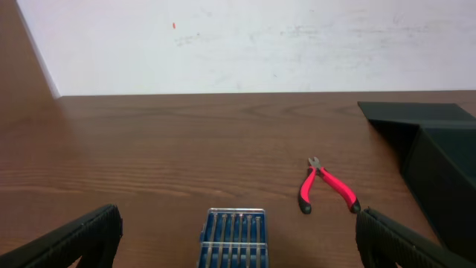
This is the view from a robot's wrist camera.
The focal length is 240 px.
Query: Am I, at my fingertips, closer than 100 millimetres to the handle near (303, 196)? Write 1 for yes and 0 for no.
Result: 0
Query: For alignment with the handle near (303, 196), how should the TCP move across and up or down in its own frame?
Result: right: 80 millimetres, then down: 132 millimetres
